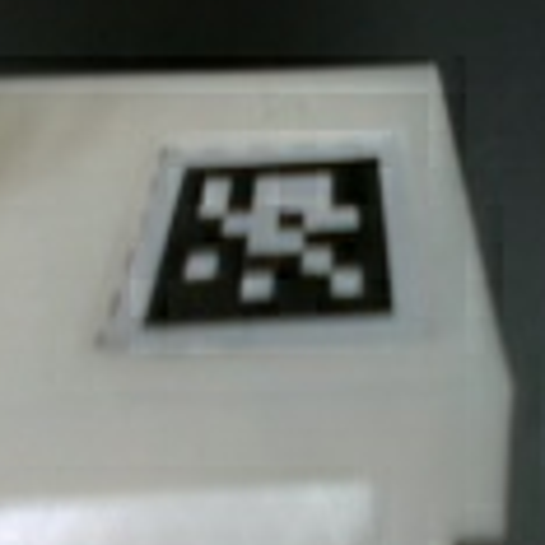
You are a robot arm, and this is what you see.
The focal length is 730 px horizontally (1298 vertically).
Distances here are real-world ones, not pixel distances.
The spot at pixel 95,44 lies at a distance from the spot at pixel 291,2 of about 37 mm.
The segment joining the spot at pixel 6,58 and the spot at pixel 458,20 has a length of 86 mm.
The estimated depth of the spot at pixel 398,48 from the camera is 140 mm.
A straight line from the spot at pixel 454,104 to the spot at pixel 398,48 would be 13 mm long.
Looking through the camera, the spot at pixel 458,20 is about 138 mm away.
